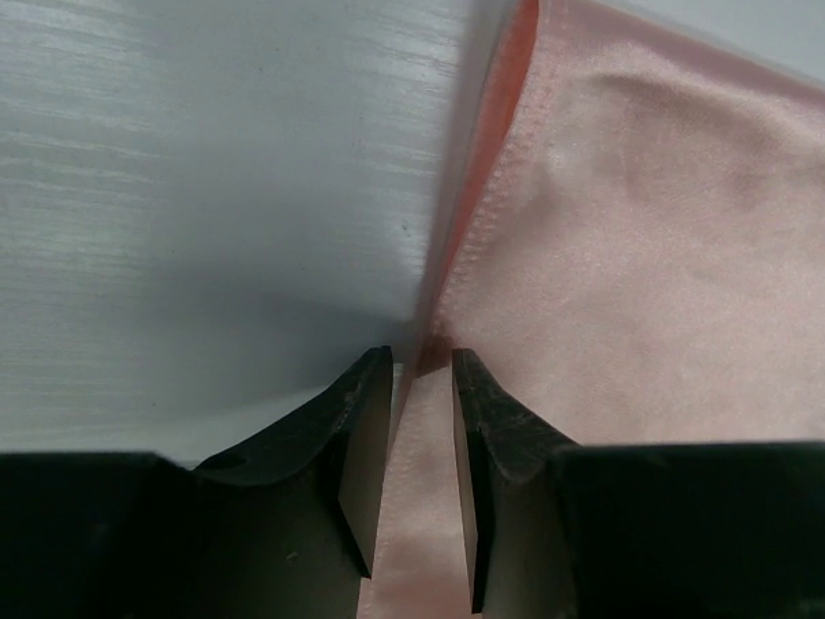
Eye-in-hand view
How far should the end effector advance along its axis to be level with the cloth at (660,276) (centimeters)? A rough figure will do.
approx. 3 centimeters
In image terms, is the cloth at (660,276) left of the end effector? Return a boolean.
false
